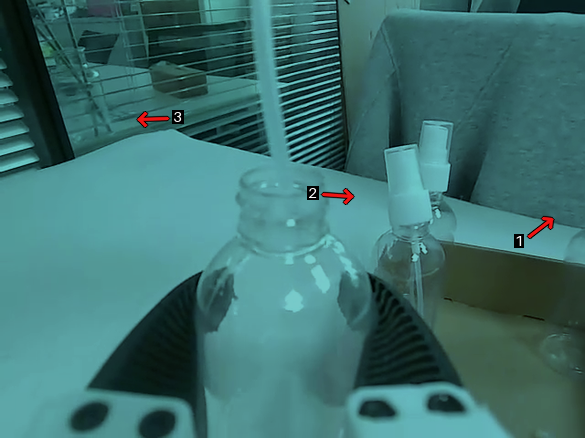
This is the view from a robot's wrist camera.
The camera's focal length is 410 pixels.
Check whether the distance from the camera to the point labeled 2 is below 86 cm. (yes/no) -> Yes.
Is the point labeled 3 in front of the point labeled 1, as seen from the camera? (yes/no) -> No.
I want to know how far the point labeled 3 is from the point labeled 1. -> 72.4 cm.
